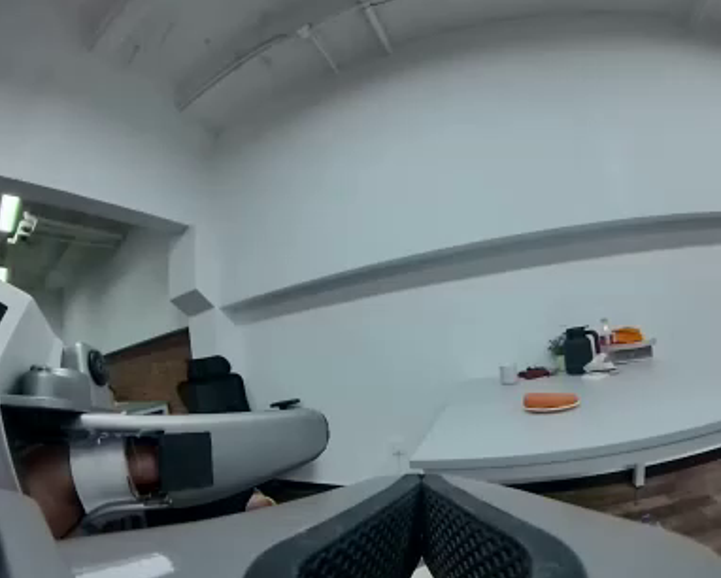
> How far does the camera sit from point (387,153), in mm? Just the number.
1624
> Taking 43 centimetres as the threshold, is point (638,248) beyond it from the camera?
Yes
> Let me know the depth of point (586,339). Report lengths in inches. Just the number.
37.7
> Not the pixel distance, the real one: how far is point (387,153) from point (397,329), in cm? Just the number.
102.9
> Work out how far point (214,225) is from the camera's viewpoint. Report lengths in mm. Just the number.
2206
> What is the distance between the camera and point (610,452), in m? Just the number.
0.363
